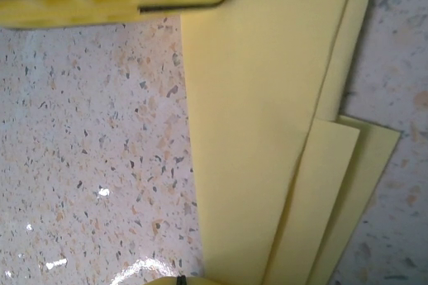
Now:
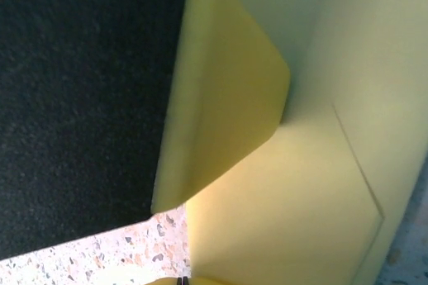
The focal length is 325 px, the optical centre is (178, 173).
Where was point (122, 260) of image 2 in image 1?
[136, 110]
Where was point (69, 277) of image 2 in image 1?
[83, 151]
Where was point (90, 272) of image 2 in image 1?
[103, 137]
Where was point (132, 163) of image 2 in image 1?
out of view
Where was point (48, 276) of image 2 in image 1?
[63, 159]
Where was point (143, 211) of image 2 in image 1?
moved
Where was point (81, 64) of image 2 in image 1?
out of view
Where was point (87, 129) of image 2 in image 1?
out of view
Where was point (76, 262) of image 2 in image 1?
[90, 132]
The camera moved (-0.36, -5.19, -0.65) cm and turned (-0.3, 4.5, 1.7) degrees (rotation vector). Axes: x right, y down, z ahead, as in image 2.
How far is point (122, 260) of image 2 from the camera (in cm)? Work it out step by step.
Match in image 1: (136, 110)
Lens distortion: small
Without the rotation = (136, 110) rotated by (0.3, -4.5, -1.7) degrees = (108, 109)
Disparity in y = 109 − 260 = -151 px
Pixels from centre = 109 − 173 = -64 px
Depth = (focal length × move down − pixels from centre × move ahead) ÷ disparity = (325 × (-5.19) − (-64) × (-0.65)) ÷ (-151) = (-1686.75 − 41.6) ÷ (-151) = -1728.35 ÷ (-151) = 11.4 cm
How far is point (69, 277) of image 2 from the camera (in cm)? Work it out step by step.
Match in image 1: (83, 151)
Lens distortion: small
Without the rotation = (83, 151) rotated by (0.3, -4.5, -1.7) degrees = (54, 152)
Disparity in y = 152 − 277 = -125 px
Pixels from centre = 152 − 173 = -21 px
Depth = (focal length × move down − pixels from centre × move ahead) ÷ disparity = (325 × (-5.19) − (-21) × (-0.65)) ÷ (-125) = (-1686.75 − 13.65) ÷ (-125) = -1700.4 ÷ (-125) = 13.6 cm
